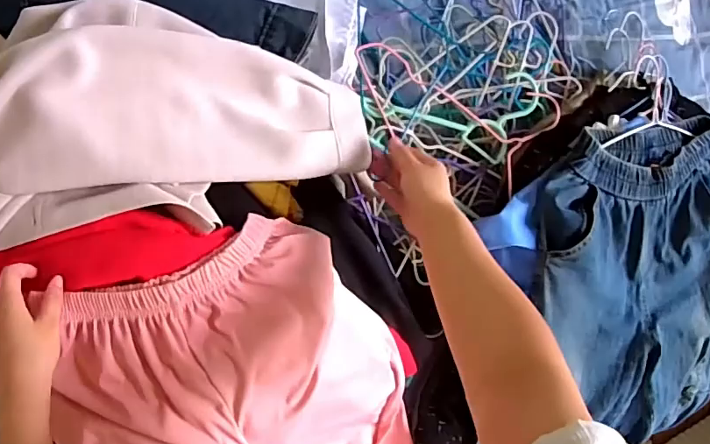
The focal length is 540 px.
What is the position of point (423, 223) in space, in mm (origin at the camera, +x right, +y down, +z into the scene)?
(70, 1, 543)

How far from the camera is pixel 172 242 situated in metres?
0.499

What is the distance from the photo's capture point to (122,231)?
1.601 feet

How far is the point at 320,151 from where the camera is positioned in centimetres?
60.6

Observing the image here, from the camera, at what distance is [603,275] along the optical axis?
0.730m

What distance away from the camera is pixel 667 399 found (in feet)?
2.705

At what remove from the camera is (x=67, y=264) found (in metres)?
0.471

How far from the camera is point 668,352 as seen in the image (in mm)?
799

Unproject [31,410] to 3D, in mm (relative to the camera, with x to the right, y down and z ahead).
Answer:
(-268, 158, 374)

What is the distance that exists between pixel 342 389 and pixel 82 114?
43.0 centimetres

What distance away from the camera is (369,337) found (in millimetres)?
644

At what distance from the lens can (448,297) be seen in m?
0.475

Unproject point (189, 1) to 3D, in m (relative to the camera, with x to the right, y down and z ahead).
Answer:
(-0.187, -0.265, 0.581)
